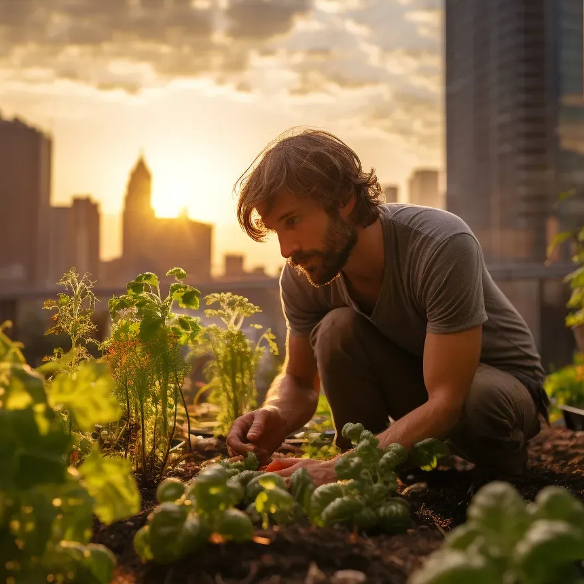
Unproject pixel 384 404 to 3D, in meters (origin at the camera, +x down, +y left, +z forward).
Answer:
(0.51, -0.42, 2.84)

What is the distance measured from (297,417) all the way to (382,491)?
1.16 meters

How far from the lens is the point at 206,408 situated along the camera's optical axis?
3.92 metres

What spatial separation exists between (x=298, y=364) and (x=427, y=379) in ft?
2.77

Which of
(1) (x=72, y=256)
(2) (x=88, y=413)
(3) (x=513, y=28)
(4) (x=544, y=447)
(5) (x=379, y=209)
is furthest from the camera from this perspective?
(1) (x=72, y=256)

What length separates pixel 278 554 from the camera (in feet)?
3.93

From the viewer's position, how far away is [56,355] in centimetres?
208

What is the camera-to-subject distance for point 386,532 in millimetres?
1502

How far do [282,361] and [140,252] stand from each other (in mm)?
47286

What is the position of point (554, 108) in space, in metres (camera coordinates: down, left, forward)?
(-15.64, -22.44, 53.46)

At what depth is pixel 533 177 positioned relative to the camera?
177 feet

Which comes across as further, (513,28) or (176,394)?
(513,28)

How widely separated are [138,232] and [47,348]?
5447cm

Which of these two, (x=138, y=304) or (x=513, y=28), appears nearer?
(x=138, y=304)

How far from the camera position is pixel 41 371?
1516 millimetres

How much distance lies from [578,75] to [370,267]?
60.0 meters

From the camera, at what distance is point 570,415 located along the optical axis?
3.58 m

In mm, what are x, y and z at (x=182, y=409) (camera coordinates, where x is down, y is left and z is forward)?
(617, 574, 3291)

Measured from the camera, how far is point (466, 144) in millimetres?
63591

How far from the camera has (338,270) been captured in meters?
2.48

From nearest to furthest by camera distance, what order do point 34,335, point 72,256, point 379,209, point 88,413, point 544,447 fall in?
point 88,413, point 379,209, point 544,447, point 34,335, point 72,256

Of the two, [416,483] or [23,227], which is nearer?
[416,483]

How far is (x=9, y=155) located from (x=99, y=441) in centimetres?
8058
